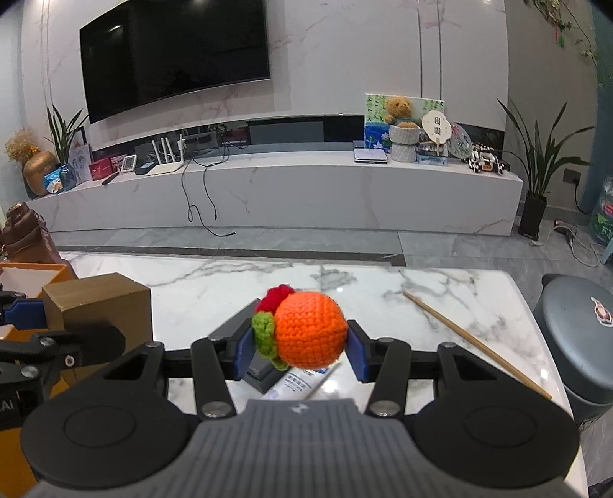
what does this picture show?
black robot grippers over a white marble-look table, with an orange crocheted ball between the jaws of one, a cardboard box by another, and a living room with a wall-mounted tv behind.
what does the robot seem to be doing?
picking up or moving objects
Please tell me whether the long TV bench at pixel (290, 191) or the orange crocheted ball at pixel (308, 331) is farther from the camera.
long TV bench
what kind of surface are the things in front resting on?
they're on a white table with grey marble-like veins.
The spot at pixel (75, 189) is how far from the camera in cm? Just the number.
142
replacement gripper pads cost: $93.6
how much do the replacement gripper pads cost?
$93.6
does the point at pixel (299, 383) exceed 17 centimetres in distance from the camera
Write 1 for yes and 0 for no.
1
